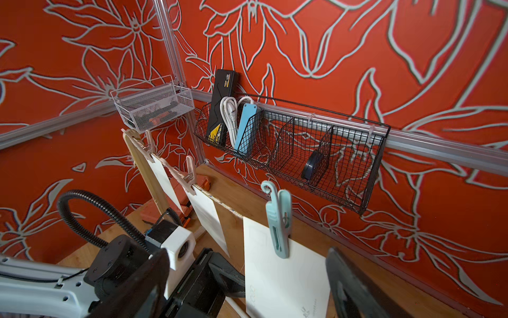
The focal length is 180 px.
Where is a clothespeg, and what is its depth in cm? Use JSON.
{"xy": [279, 206], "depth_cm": 16.0}
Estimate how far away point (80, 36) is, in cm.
57.1
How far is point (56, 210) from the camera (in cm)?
64.9
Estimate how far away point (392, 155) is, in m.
0.42
